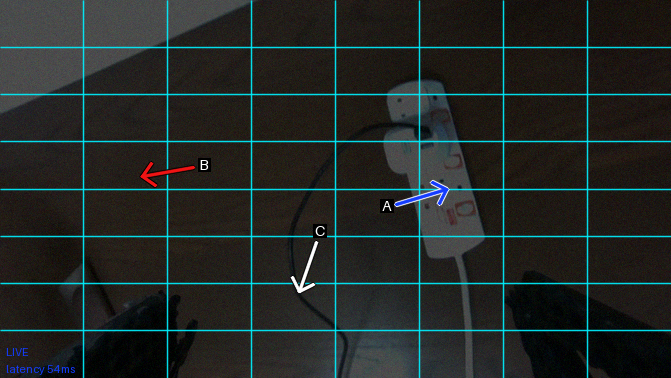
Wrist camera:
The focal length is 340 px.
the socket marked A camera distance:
385 mm.
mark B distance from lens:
558 mm.
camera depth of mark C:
450 mm.
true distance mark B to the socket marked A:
475 mm.
